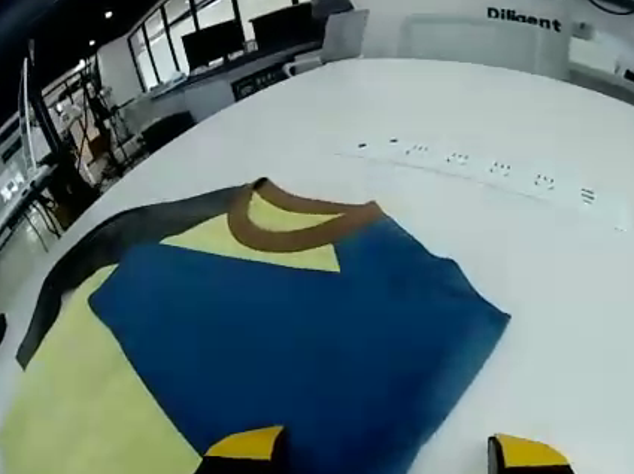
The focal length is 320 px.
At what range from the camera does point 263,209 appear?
0.267 m

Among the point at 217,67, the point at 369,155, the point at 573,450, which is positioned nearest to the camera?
the point at 573,450

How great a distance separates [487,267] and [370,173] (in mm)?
145

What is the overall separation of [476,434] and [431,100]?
0.455 metres

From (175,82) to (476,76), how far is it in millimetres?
2572

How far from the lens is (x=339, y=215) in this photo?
232mm

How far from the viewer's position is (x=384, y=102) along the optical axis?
450 mm

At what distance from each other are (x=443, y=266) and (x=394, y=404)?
88mm

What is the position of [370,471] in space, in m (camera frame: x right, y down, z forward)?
(0.018, 0.093, 0.099)

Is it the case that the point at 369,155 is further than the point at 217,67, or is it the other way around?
the point at 217,67

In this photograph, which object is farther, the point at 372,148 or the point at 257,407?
the point at 372,148

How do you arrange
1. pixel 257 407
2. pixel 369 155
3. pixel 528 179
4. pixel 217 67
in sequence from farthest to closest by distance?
pixel 217 67, pixel 369 155, pixel 528 179, pixel 257 407

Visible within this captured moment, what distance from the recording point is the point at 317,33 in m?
2.452

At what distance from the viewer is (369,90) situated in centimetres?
52.6

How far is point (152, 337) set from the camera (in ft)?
0.616

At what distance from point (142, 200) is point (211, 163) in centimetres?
11.2

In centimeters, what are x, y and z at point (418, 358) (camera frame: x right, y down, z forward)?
(4.7, 5.7, 13.3)

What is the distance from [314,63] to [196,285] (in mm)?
2196

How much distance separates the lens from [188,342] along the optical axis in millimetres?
177

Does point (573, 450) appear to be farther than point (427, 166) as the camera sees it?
No

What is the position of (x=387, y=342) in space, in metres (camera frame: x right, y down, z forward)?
(0.034, 0.051, 0.145)

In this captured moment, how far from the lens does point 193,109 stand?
6.990 feet

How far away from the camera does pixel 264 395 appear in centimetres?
13.8
